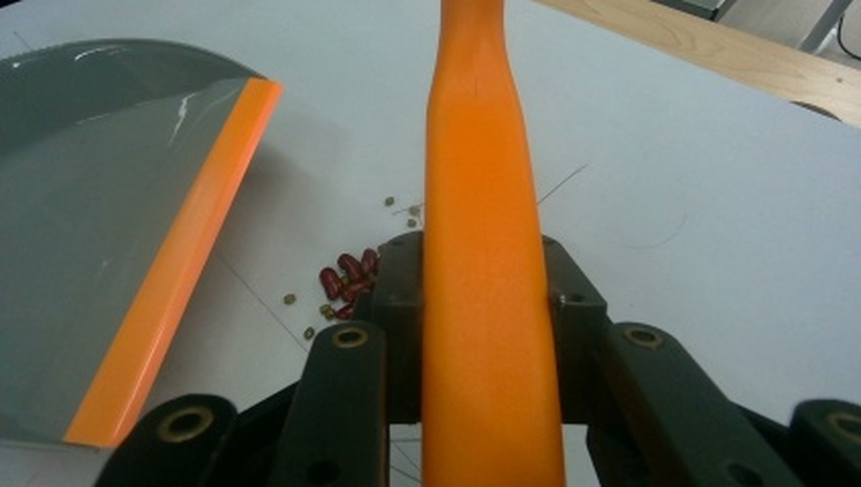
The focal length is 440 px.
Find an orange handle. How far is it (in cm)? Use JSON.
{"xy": [492, 433], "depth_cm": 6.8}
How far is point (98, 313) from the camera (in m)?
0.199
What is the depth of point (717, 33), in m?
0.343
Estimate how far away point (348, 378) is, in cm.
6.2
